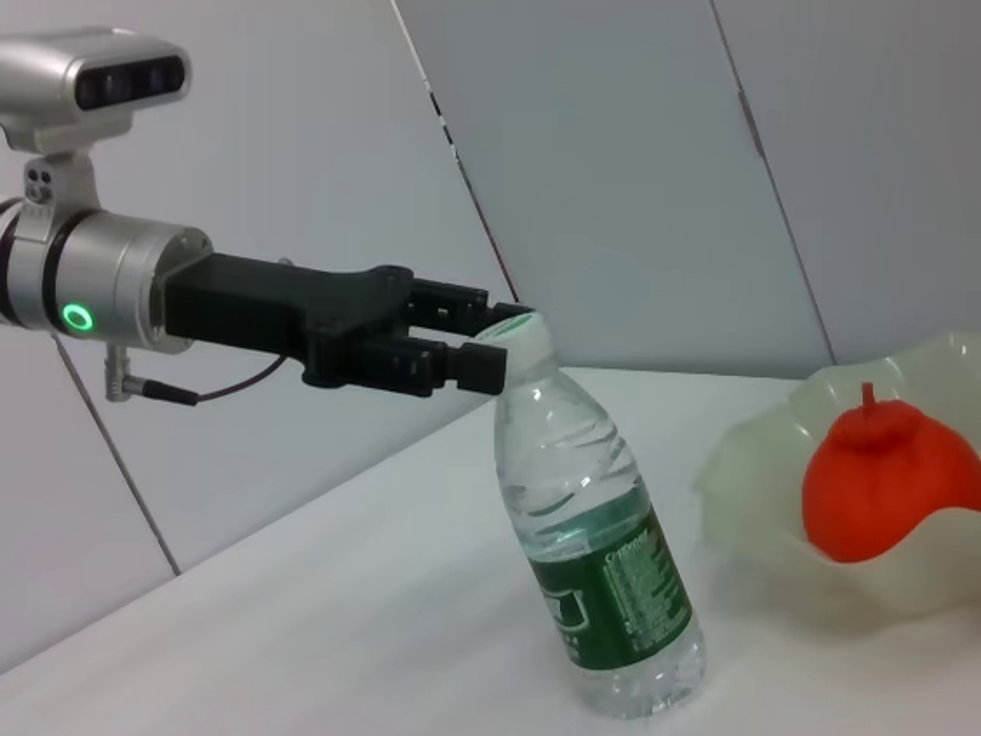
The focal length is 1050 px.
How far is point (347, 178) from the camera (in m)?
0.974
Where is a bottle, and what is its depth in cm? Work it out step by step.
Location: (597, 555)
Edge pixels: (518, 539), (646, 489)
Size in pixels = sqrt((646 - 518)**2 + (539 - 489)**2) = 137 px
Real size ~ 5.8 cm
Depth = focal length * real size / size in pixels = 1050 * 5.8 / 137 = 44.5 cm
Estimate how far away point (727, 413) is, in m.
0.762
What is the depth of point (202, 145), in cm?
90.3
